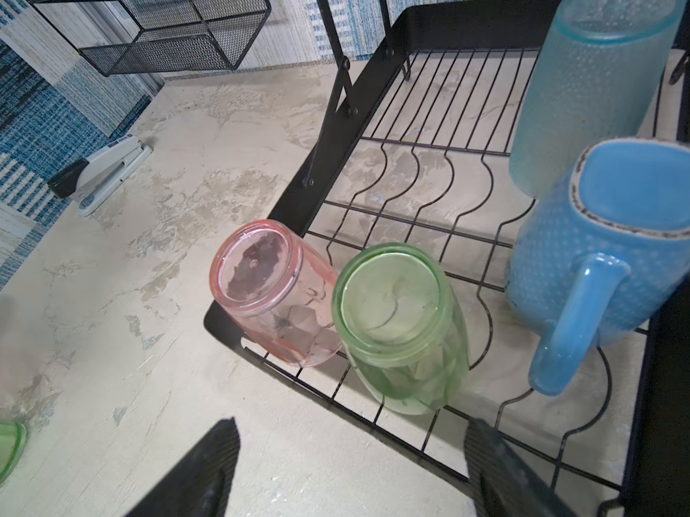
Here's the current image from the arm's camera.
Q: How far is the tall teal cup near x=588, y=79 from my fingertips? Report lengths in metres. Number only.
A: 0.223
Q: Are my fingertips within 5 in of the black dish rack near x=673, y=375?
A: no
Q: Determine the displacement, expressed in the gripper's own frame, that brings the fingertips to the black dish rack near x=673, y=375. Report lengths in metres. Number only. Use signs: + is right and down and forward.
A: [0.173, 0.033, 0.061]
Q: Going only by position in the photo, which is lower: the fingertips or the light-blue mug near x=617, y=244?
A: the fingertips
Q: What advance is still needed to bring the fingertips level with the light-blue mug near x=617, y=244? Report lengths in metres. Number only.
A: 0.058
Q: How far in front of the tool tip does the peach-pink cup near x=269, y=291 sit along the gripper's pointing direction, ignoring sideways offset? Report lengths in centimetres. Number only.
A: 9.5
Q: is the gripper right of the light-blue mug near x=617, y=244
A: no
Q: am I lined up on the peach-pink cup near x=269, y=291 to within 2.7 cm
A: no
